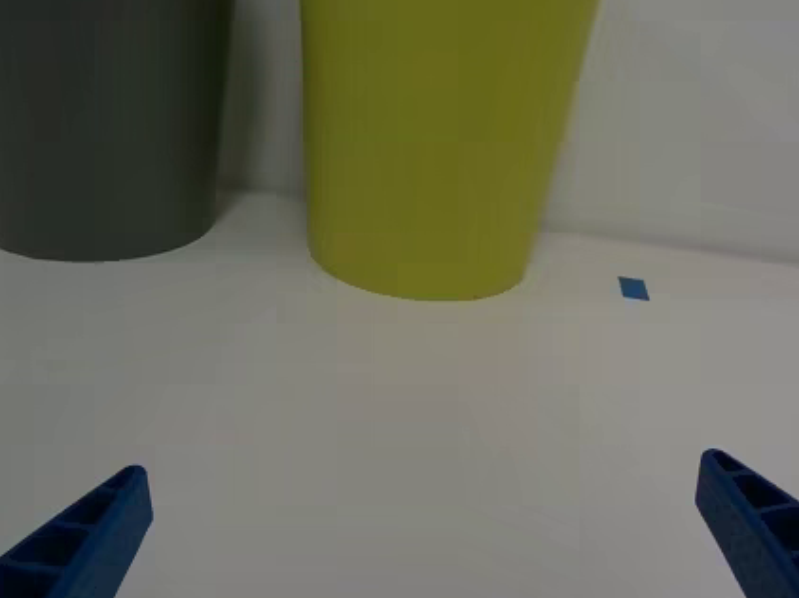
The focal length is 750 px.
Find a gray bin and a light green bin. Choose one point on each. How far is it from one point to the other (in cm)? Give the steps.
Gray bin: pixel (97, 67), depth ≈ 42.2 cm
Light green bin: pixel (445, 95), depth ≈ 41.9 cm
Gap across the image ≈ 20.0 cm
Depth gap = 42.2 − 41.9 = 0.3 cm
Total distance = √(gap across the image² + depth gap²) = √(20.0² + 0.3²) = 20.0 cm
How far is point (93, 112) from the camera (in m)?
0.433
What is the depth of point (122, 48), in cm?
42.2
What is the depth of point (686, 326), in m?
0.485
